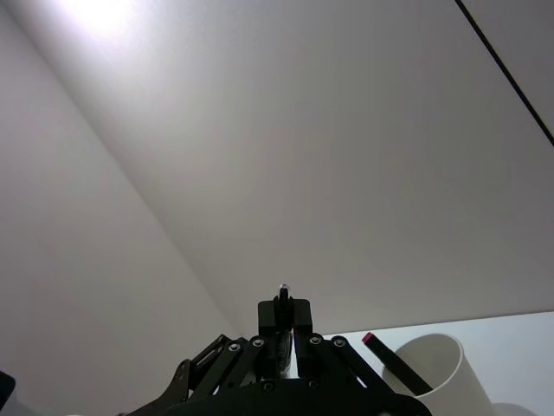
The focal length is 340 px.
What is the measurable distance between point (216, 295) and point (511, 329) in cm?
77.9

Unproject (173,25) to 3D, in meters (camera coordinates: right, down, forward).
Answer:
(-0.181, -0.324, 0.599)

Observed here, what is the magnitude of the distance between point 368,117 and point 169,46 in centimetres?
40.3

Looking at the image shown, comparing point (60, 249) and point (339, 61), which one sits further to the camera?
point (60, 249)

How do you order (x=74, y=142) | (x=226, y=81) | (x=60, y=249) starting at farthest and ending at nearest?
1. (x=74, y=142)
2. (x=60, y=249)
3. (x=226, y=81)

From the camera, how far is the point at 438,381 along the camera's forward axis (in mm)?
373

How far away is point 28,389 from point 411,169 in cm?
79.6

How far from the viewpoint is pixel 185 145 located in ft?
2.465

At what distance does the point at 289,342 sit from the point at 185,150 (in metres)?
0.665

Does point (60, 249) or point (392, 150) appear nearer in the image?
point (392, 150)

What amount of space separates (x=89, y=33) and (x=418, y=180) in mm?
768

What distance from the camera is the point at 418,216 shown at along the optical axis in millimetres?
503

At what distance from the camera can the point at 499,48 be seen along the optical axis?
0.349m

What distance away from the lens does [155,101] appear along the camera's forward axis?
0.739 meters

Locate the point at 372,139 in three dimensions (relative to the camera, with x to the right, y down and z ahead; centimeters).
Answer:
(13.9, -9.8, 48.9)

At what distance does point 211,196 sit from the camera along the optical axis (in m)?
0.797

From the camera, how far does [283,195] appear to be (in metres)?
0.656

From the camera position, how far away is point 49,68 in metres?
0.890

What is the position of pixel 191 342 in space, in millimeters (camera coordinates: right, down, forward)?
(-224, 359, 906)

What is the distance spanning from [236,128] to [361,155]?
249mm

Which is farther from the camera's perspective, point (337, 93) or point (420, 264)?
point (420, 264)

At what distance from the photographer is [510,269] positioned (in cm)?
45.6

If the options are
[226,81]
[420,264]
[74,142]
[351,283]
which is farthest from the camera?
[74,142]
